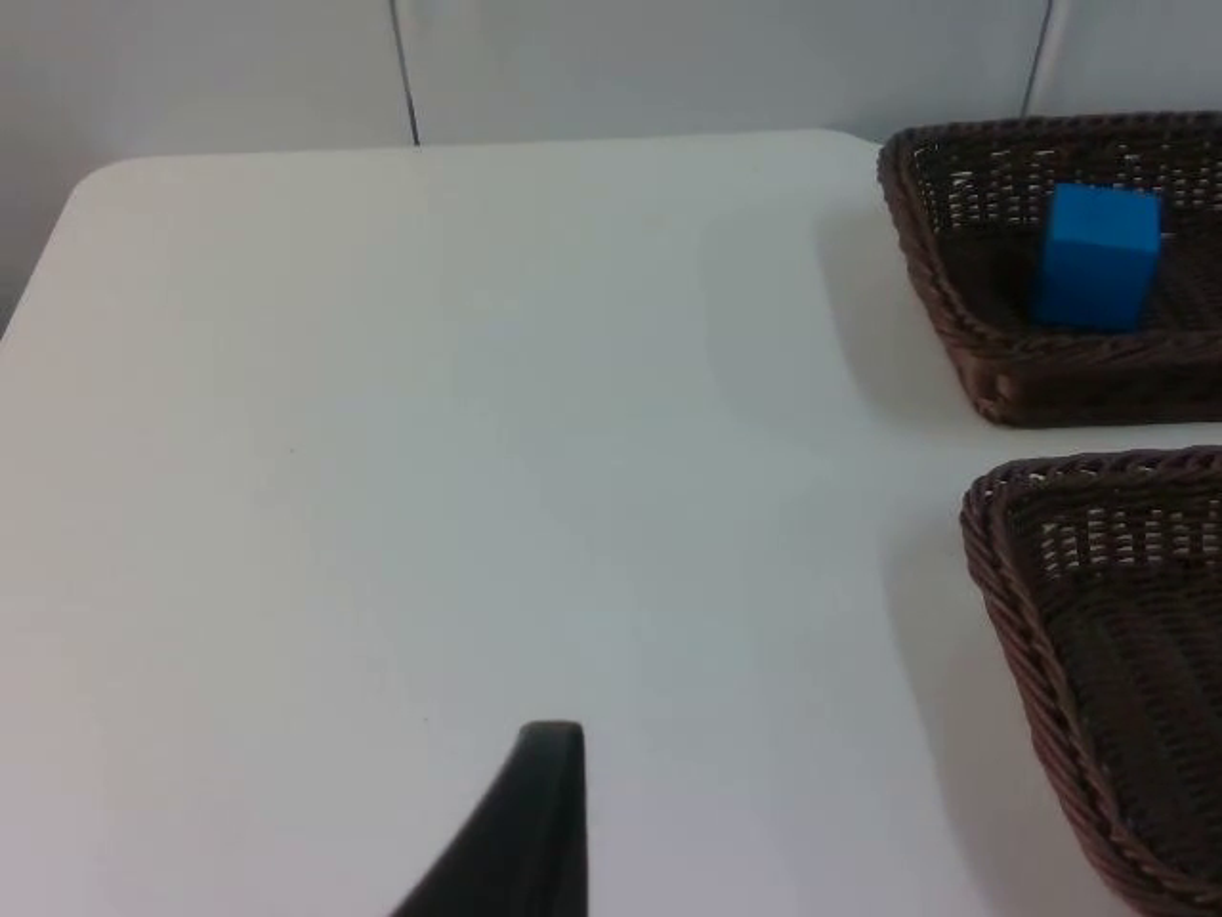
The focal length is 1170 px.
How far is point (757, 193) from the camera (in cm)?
72.1
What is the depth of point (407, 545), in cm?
52.9
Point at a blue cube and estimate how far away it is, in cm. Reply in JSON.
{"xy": [1100, 243], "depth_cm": 56.0}
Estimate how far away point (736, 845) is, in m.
0.43
